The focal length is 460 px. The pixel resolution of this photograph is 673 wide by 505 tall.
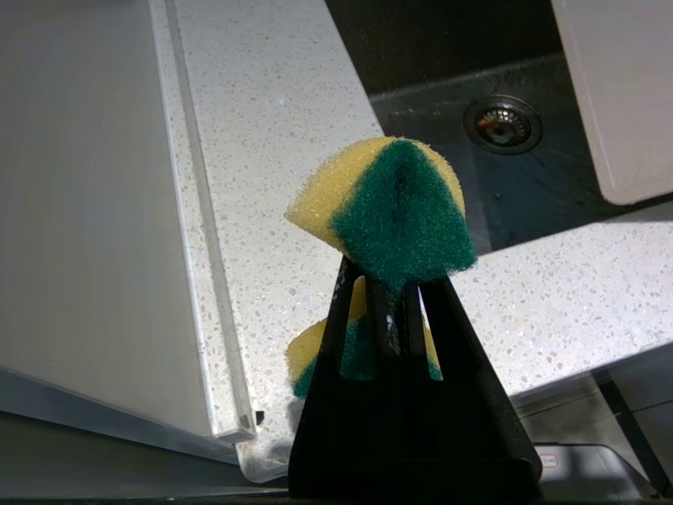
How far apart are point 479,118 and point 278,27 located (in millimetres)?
358

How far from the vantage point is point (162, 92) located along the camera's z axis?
420mm

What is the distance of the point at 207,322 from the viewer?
0.311m

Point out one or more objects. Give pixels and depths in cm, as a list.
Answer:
- speckled counter (599,280): 31.7 cm

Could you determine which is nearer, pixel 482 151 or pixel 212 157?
pixel 212 157

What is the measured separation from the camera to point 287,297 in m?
0.324

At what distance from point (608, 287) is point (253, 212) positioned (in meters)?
0.268

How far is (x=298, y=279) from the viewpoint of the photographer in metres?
0.331

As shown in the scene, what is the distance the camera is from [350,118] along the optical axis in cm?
41.5

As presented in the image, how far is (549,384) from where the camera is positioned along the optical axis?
287mm

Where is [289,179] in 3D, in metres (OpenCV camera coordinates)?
(-0.039, -0.060, 0.378)

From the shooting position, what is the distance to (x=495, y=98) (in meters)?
0.719

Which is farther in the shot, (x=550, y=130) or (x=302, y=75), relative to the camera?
(x=550, y=130)

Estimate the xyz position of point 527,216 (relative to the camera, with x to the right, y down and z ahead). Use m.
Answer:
(0.259, -0.049, 0.611)

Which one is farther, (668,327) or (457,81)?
(457,81)

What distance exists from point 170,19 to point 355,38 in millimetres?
253

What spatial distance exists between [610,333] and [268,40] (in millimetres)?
411

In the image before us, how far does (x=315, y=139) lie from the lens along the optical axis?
401 mm
